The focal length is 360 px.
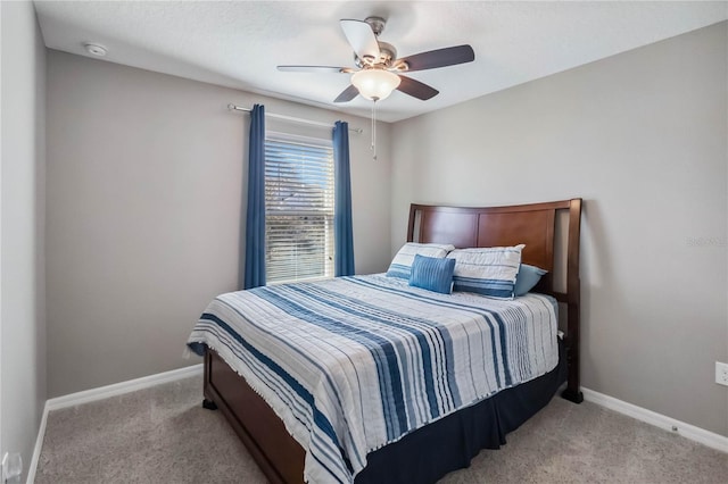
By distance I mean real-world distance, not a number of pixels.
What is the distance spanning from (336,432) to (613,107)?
2.82 m

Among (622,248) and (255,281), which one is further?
(255,281)

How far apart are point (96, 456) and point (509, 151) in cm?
368

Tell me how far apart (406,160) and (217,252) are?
2.33 meters

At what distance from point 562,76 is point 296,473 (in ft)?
10.6

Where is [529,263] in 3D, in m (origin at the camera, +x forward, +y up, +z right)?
(2.96, -0.17, 1.36)

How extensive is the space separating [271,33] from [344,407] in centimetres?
223

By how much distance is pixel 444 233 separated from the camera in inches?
145

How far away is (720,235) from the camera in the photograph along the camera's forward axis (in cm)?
216

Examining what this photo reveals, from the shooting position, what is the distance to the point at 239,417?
7.04 ft

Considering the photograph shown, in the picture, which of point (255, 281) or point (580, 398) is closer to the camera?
point (580, 398)

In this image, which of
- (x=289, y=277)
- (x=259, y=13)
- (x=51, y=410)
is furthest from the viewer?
(x=289, y=277)

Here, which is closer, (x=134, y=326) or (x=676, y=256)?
(x=676, y=256)

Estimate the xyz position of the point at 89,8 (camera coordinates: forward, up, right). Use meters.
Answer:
(2.04, 1.32, -1.56)

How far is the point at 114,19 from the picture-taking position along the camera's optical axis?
215 centimetres

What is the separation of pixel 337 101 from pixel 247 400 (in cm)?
217

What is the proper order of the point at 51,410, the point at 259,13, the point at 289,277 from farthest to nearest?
the point at 289,277, the point at 51,410, the point at 259,13

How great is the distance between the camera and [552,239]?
2.85 meters

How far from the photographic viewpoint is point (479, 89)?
324cm

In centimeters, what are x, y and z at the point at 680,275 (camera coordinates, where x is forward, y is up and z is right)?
(230, -21, 203)

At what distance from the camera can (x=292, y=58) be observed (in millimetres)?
2635

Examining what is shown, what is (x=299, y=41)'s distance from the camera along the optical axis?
2391 mm

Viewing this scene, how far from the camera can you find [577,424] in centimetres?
239
